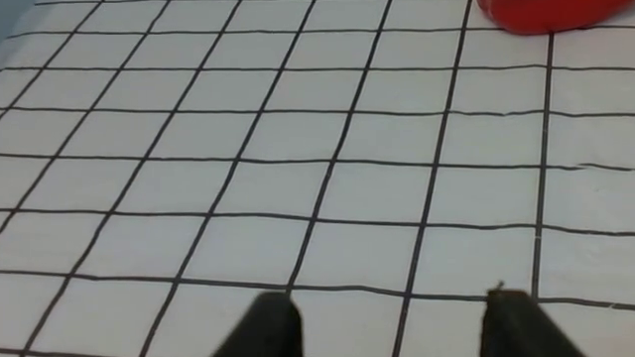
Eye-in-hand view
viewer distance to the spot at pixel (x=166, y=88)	472 millimetres
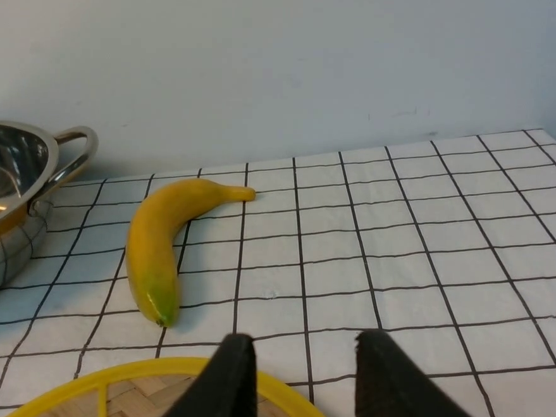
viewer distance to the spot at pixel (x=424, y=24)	533 millimetres
